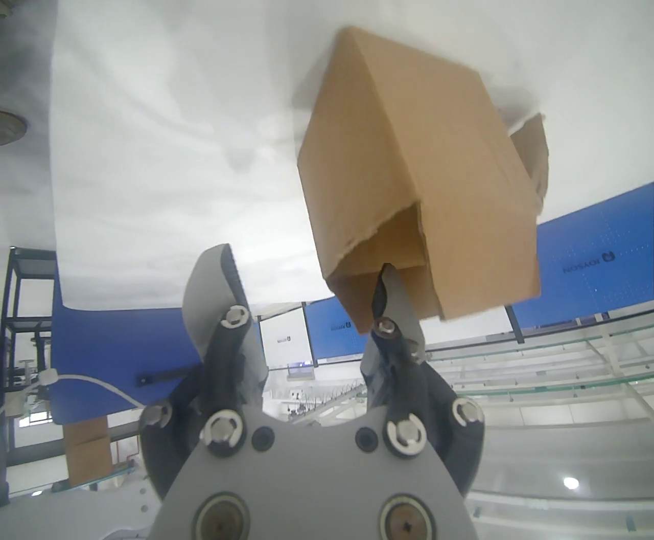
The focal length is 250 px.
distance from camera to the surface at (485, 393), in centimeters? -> 435.3cm.
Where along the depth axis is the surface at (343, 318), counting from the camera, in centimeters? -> 375.2cm.
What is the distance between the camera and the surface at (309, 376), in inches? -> 232.2in.
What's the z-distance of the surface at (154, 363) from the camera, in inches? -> 19.2in.
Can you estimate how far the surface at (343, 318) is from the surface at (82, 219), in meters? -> 3.710m.
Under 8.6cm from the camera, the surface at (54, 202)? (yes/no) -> No.
